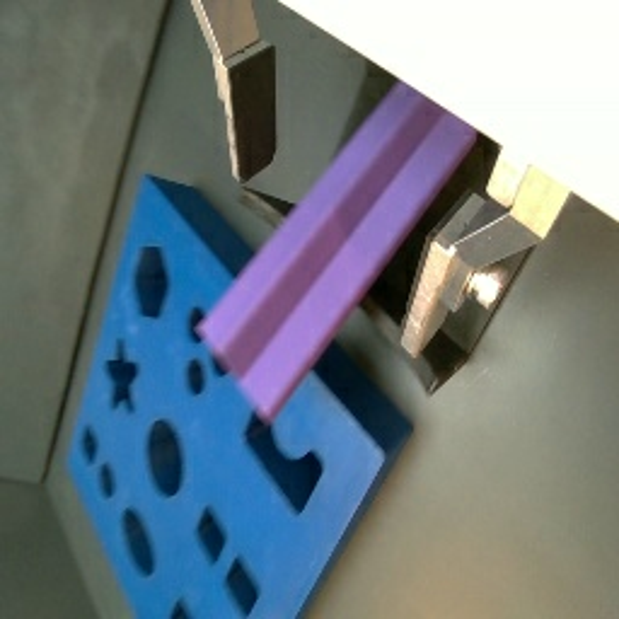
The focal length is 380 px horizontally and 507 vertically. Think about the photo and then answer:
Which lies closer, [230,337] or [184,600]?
[230,337]

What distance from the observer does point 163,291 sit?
31.0 cm

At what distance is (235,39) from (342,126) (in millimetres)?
137

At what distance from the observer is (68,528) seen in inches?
17.92

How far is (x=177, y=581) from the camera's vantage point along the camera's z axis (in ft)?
0.887

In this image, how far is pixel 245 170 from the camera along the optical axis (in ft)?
0.486

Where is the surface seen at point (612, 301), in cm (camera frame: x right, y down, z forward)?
(14.3, -0.4, 17.3)

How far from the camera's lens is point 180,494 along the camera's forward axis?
0.266 meters

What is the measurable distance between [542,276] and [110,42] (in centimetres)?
36.1

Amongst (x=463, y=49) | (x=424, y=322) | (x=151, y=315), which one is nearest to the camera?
(x=463, y=49)

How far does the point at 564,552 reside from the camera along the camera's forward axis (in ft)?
0.608

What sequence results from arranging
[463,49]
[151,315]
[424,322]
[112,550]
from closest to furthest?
[463,49]
[424,322]
[151,315]
[112,550]

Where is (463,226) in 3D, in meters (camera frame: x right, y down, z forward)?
(0.044, -0.018, 0.104)

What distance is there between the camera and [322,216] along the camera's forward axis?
15.0 centimetres

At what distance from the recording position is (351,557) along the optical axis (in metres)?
0.249

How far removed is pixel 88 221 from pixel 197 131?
0.148 meters

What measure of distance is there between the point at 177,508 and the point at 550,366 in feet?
0.795

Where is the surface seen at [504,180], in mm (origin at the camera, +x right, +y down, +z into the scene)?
(50, -25, 93)

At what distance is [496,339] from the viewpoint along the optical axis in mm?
199

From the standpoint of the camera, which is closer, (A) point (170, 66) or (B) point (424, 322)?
(B) point (424, 322)

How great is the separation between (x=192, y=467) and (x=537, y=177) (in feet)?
0.785

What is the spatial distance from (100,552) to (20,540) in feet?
0.345

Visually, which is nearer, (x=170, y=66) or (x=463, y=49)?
(x=463, y=49)
